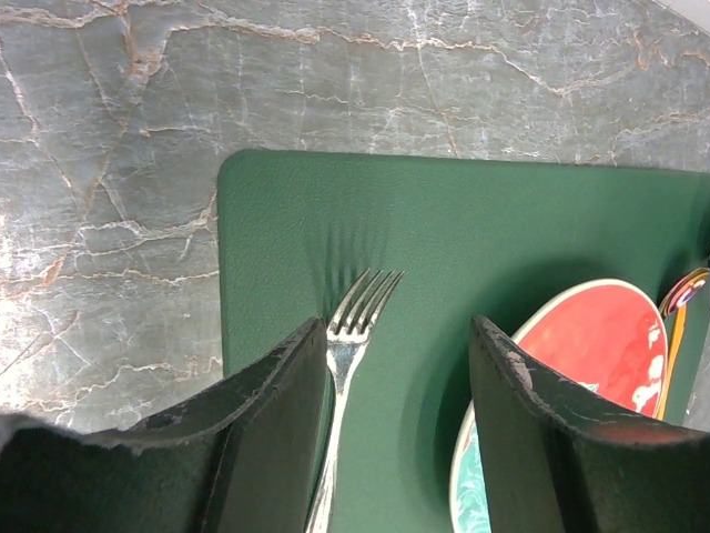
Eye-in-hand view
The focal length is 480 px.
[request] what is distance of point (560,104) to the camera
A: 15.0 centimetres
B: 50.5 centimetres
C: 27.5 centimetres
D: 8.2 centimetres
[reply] C
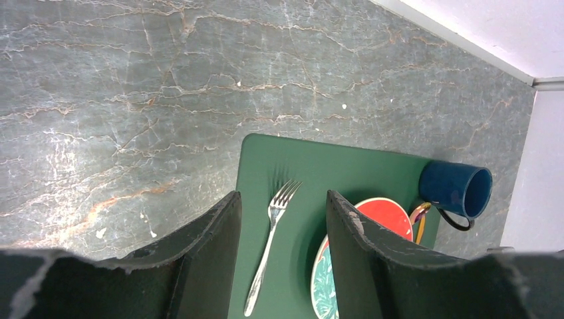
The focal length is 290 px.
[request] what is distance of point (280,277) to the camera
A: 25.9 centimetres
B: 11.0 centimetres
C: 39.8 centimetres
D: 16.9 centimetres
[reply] C
